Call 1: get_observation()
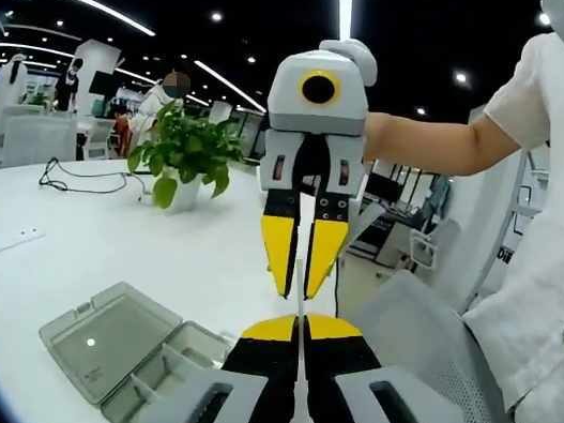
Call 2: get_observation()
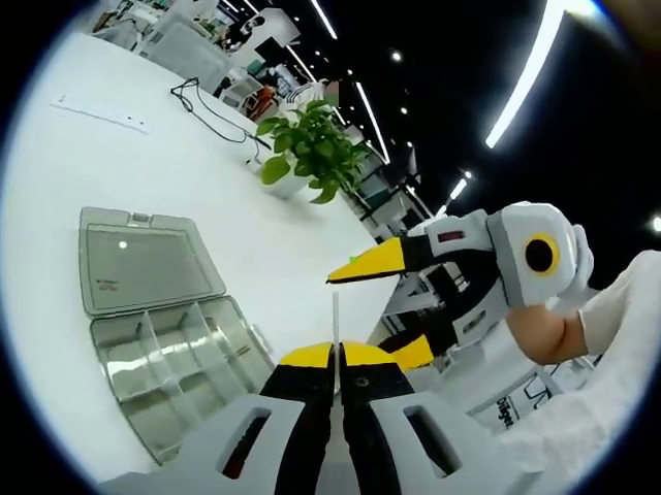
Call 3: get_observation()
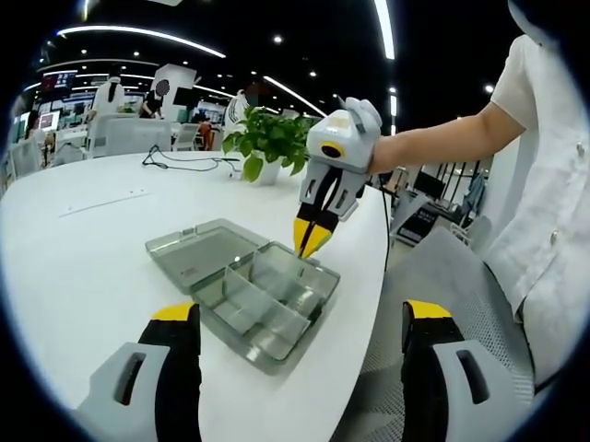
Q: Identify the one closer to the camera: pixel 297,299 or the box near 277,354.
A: The box near 277,354.
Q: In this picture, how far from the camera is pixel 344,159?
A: 8.3 inches.
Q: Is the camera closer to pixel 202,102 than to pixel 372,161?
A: No.
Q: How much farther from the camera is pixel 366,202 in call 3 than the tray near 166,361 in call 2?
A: 34.6 inches.
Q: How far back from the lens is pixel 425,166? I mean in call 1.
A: 10.8 inches.
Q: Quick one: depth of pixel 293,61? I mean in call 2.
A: 147.4 inches.
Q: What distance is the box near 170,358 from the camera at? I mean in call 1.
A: 7.1 inches.
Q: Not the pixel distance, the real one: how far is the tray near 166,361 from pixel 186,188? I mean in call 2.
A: 11.4 inches.
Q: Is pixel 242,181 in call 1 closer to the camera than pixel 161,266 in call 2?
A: No.
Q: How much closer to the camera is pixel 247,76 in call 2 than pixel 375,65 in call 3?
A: 28.9 inches.
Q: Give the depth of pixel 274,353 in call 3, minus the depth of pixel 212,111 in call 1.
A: -189.9 inches.
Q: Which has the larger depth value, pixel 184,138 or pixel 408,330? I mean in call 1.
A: Pixel 184,138.
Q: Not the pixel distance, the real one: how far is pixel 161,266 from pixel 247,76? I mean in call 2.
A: 112.3 inches.
